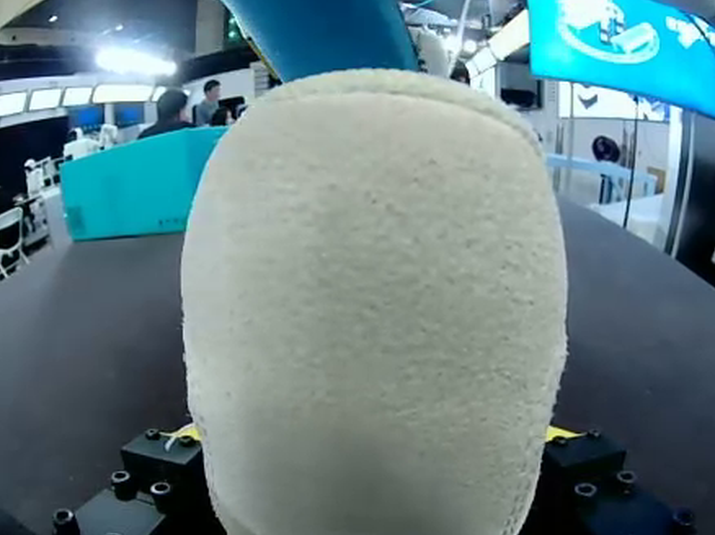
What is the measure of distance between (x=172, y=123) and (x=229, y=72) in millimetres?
4509

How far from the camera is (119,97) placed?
438.3 cm

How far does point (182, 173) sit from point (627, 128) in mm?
3913

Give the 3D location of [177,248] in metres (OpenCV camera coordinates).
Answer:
(-0.214, -0.024, 0.371)

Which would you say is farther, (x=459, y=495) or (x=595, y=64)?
(x=595, y=64)

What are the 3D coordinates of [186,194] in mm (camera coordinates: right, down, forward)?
(-225, -97, 410)

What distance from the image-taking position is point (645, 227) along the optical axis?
1.391 m

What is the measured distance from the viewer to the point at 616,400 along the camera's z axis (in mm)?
132

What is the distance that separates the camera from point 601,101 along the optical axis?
113.59 inches

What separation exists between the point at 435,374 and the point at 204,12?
7.135m

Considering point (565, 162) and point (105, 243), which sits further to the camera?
point (565, 162)

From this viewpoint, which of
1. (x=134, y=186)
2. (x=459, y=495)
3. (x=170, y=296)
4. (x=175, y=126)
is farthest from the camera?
(x=175, y=126)

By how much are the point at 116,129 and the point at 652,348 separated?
651.8 centimetres

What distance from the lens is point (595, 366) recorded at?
0.525 feet

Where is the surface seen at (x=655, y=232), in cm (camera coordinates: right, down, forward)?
(162.3, -22.1, 136.5)

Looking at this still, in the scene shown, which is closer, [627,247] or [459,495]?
[459,495]

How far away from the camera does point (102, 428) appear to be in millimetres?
124

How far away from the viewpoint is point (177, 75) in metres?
4.929

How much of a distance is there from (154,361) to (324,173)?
7.51 inches

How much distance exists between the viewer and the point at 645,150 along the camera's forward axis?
7.310 ft

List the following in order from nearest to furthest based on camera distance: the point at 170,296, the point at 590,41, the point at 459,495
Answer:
the point at 459,495
the point at 170,296
the point at 590,41

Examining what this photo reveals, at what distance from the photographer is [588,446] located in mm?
62

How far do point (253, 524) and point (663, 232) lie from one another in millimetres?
2095
